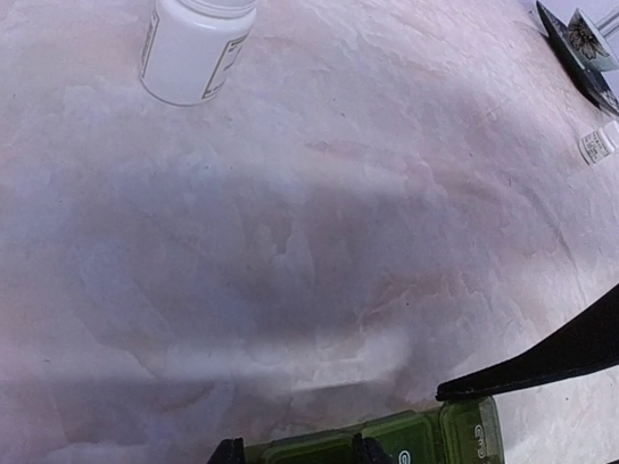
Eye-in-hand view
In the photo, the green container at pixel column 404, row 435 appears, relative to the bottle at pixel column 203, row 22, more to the right.
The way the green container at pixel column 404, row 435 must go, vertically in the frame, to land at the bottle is up.
